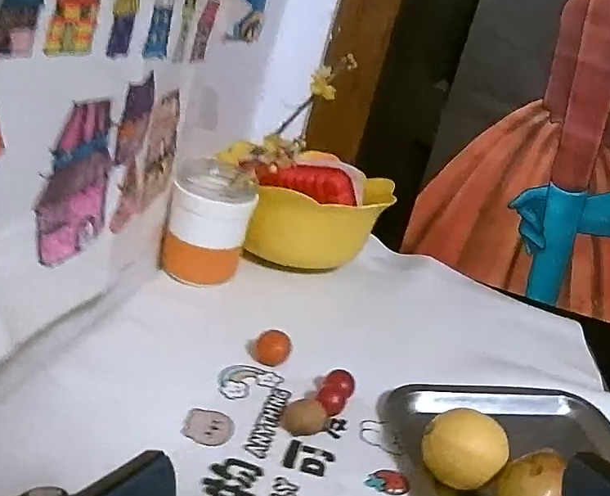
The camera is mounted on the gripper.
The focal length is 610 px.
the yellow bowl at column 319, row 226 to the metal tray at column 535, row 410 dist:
29 cm.
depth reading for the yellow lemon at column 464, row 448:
37 cm.
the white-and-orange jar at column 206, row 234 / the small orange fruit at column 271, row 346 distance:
14 cm.
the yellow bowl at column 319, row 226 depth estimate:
64 cm.
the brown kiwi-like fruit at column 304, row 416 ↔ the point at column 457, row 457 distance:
11 cm.
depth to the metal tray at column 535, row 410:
49 cm.
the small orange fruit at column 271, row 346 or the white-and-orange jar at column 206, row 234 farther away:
The white-and-orange jar.
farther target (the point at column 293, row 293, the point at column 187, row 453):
The point at column 293, row 293.
